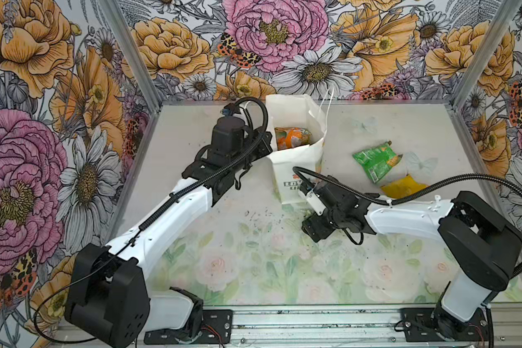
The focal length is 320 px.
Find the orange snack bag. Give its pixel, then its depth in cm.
(285, 138), 96.2 cm
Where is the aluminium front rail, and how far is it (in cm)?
(255, 327), 76.9 cm
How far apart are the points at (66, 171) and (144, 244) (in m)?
0.489
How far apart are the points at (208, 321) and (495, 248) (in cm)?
64.2
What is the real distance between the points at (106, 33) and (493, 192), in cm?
132.8
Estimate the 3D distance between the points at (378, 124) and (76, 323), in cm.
100.2
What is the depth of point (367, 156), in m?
1.021
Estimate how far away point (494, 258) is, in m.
0.472
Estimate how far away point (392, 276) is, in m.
0.836
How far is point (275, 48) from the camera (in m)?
1.089
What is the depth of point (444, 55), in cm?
111.8
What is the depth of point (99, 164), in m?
0.924
